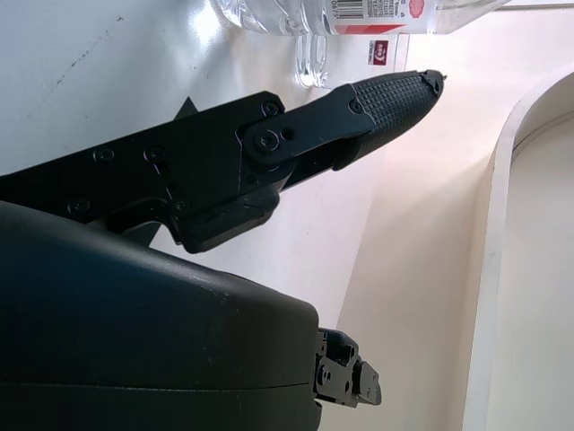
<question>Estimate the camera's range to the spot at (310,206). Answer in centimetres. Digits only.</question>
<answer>41.6</answer>
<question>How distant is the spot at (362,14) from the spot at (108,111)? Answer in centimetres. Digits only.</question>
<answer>11.9</answer>
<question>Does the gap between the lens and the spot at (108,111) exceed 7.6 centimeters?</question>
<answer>yes</answer>
